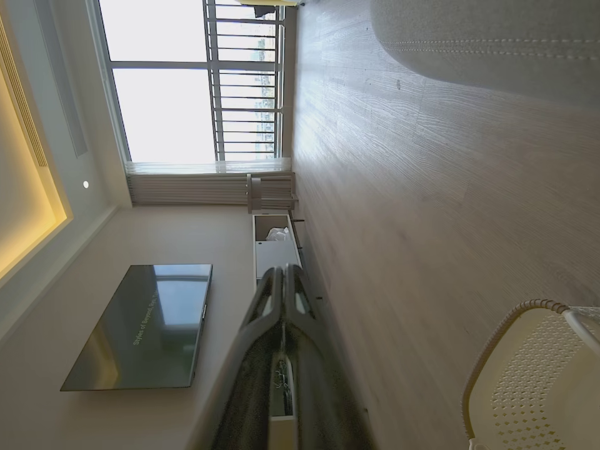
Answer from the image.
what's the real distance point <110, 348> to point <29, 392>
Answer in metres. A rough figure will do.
0.5 meters

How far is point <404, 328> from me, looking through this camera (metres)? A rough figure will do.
1.0 meters

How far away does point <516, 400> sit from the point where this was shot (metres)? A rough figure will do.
0.4 meters

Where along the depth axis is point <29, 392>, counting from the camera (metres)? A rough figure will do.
1.7 meters

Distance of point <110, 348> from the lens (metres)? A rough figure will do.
1.8 meters

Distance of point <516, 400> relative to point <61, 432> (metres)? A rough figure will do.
2.0 meters

